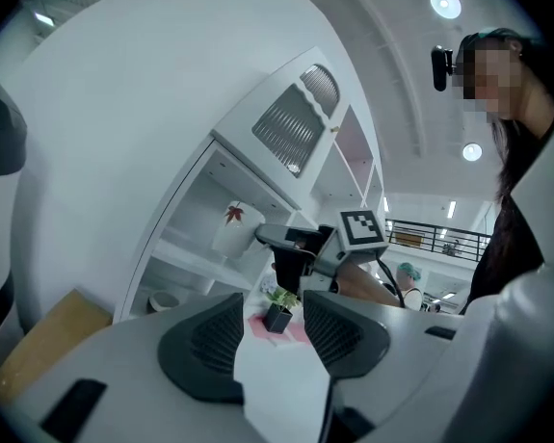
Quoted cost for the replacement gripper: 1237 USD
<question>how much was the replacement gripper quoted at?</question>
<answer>1237 USD</answer>
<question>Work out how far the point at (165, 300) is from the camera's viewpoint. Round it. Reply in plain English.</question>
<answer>Maybe 32cm.</answer>
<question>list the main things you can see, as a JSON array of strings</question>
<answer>["white cabinet with shelves", "white cup with a red leaf print", "small potted plant", "black gripper fingers", "second gripper with a black and white square marker", "person wearing a head-mounted device", "ceiling lights", "railing"]</answer>
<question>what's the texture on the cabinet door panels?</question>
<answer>The panels have a ribbed, fluted look with parallel lines.</answer>
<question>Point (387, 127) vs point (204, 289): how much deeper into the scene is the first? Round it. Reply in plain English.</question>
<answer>299cm, approximately.</answer>
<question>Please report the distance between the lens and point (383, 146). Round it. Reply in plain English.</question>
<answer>The depth is 406cm.</answer>
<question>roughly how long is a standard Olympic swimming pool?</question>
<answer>An Olympic swimming pool is 50 metres long.</answer>
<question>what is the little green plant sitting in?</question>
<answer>a small dark pot</answer>
